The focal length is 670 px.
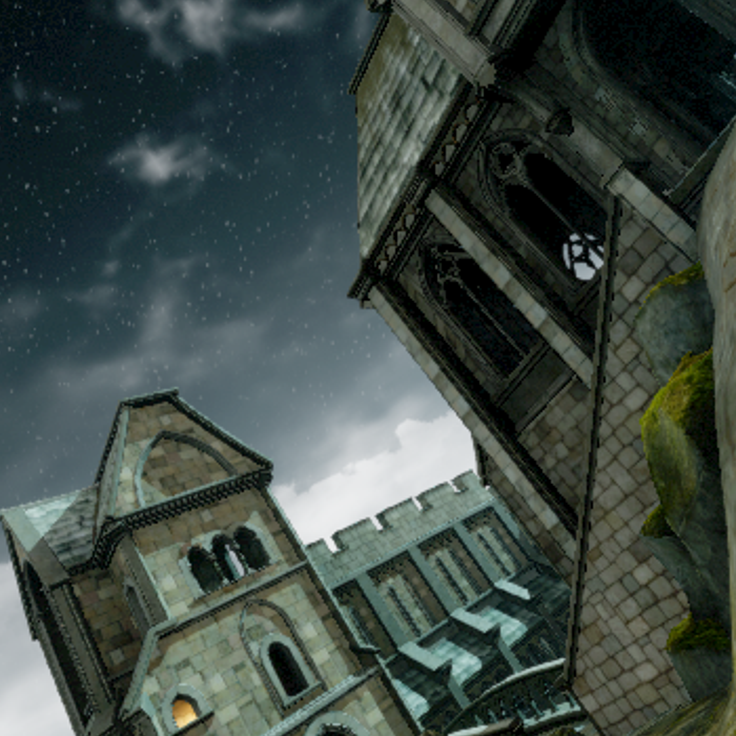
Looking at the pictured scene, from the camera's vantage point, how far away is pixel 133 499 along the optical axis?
24597 mm

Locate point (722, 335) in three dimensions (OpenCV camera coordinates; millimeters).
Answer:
(3700, -352, 6759)

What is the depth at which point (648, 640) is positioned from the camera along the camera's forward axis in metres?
12.2

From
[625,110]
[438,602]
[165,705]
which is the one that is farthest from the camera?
[438,602]

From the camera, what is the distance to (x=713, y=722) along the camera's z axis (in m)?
6.44

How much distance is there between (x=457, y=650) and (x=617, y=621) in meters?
17.3

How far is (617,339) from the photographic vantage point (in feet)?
37.8

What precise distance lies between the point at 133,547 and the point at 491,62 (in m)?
19.0

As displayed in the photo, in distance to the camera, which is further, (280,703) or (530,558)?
(530,558)

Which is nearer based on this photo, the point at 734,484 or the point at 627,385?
the point at 734,484

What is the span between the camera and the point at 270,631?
23885mm

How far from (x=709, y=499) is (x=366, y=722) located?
64.6 ft

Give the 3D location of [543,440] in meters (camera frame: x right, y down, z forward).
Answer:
(4.25, 1.70, 15.92)

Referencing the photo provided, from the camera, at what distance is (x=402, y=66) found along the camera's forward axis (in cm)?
1898

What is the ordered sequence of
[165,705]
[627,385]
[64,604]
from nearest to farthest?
[627,385] < [165,705] < [64,604]

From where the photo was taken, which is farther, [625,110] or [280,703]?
[280,703]

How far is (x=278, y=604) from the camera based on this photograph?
24582 millimetres

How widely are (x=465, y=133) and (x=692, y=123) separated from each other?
210 inches

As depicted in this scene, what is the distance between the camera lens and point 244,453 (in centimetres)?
2764

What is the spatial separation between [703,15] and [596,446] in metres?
8.29

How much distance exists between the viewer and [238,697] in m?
22.0

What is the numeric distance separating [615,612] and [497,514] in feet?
75.2

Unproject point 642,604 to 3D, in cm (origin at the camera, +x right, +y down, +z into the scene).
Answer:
(505, 428, 1215)
